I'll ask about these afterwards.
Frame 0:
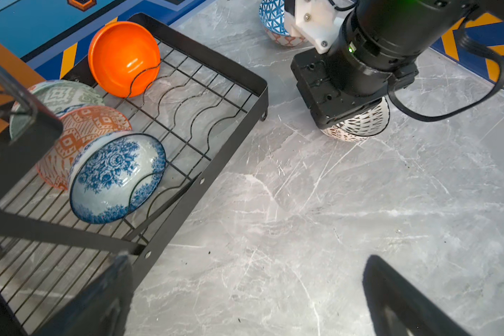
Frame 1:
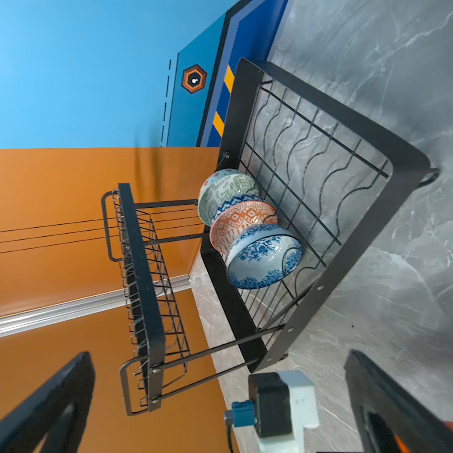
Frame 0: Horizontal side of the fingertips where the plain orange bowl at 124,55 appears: left
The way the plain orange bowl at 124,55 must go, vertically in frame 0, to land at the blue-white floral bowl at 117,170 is down.
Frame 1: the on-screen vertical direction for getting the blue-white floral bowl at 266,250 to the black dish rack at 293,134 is up
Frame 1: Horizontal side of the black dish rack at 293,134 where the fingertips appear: left
